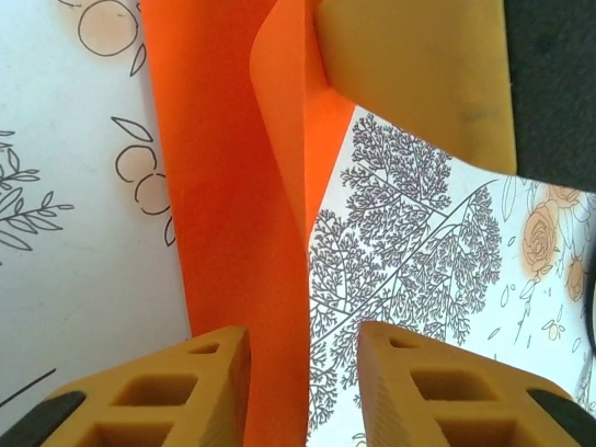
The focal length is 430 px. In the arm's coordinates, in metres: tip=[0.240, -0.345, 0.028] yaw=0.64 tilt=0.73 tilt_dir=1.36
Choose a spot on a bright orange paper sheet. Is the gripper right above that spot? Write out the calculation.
Bright orange paper sheet: at (252, 118)
Where the gripper would land: (272, 328)
Error right in the picture ≈ -0.003 m
Error up in the picture ≈ 0.052 m
Picture right, in the arm's axes = (cos(yaw), sin(yaw)) = (cos(0.64), sin(0.64)) = (0.802, 0.597)
Picture up, in the arm's axes = (-sin(yaw), cos(yaw)) = (-0.597, 0.802)
Move = error right × picture right + error up × picture up = -0.003 × (0.802, 0.597) + 0.052 × (-0.597, 0.802) = (-0.033, 0.040) m
New position = tip + move = (0.240, -0.345) + (-0.033, 0.040) = (0.207, -0.305) m
Distance to move = √((-0.033)² + 0.040²) = 0.052 m
Lined up (within 0.02 m)? 0.052 ≥ 0.02, so no
